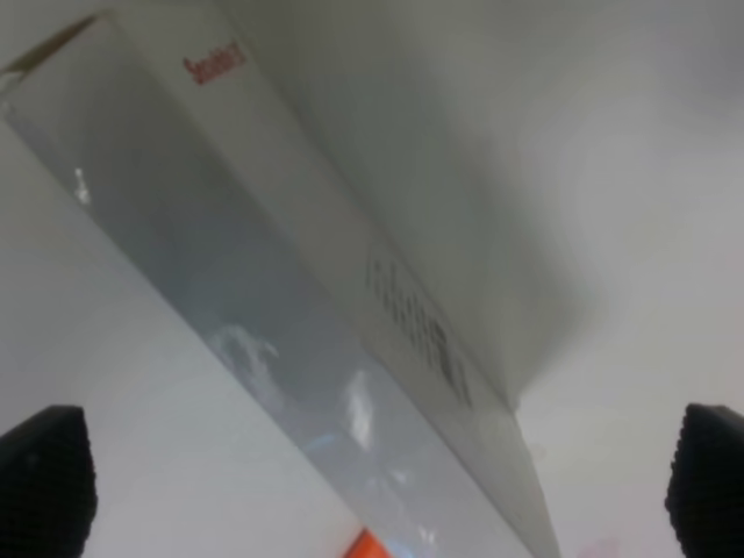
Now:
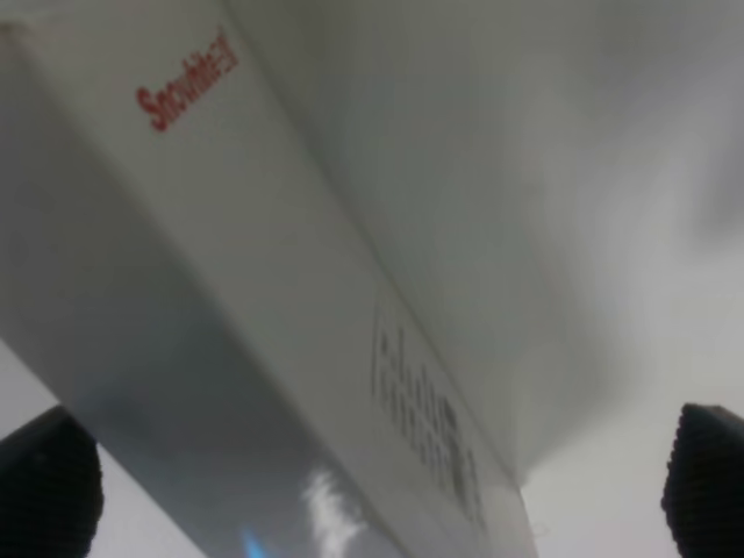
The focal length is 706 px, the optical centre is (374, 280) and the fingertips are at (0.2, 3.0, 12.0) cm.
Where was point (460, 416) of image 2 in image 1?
[450, 337]
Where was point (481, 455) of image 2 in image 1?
[473, 375]
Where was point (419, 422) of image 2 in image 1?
[409, 321]
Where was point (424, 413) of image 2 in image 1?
[415, 319]
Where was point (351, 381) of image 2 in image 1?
[350, 276]
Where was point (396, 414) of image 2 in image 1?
[389, 311]
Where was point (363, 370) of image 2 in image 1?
[359, 275]
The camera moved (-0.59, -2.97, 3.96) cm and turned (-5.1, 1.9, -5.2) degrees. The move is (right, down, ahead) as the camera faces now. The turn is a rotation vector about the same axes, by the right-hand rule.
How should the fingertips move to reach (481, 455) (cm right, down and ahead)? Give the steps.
Match in image 1: (473, 375)
Lens distortion: small
With the camera's turn undone = (473, 375) rotated by (5.1, -1.9, 5.2) degrees = (442, 319)
Disparity in y = 319 − 455 = -136 px
Pixels from centre = 319 − 280 = 39 px
Depth = (focal length × move down − pixels from centre × move ahead) ÷ disparity = (706 × (-2.97) − 39 × 3.96) ÷ (-136) = (-2096.82 − 154.44) ÷ (-136) = -2251.26 ÷ (-136) = 16.6 cm
Right of the camera = (x − centre x) × depth ÷ focal length = (481 − 374) × 16.6 ÷ 706 = 2.5 cm
Down from the camera = (y − centre y) × depth ÷ focal length = (455 − 280) × 16.6 ÷ 706 = 4.1 cm
From the fingertips = (right, down, depth) − fingertips = (2.5, 4.1, 16.6) − (0.2, 3.0, 12.0) = (2.3, 1.1, 4.6) cm
Between the fingers? no
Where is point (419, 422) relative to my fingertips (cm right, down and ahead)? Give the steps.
Match in image 1: (409, 321)
Lens distortion: small
With the camera's turn undone = (409, 321) rotated by (5.1, -1.9, 5.2) degrees = (385, 260)
Disparity in y = 260 − 422 = -162 px
Pixels from centre = 260 − 280 = -20 px
Depth = (focal length × move down − pixels from centre × move ahead) ÷ disparity = (706 × (-2.97) − (-20) × 3.96) ÷ (-162) = (-2096.82 − (-79.2)) ÷ (-162) = -2017.62 ÷ (-162) = 12.5 cm
Right of the camera = (x − centre x) × depth ÷ focal length = (419 − 374) × 12.5 ÷ 706 = 0.8 cm
Down from the camera = (y − centre y) × depth ÷ focal length = (422 − 280) × 12.5 ÷ 706 = 2.5 cm
From the fingertips = (right, down, depth) − fingertips = (0.8, 2.5, 12.5) − (0.2, 3.0, 12.0) = (0.6, -0.5, 0.5) cm
Between the fingers? maybe
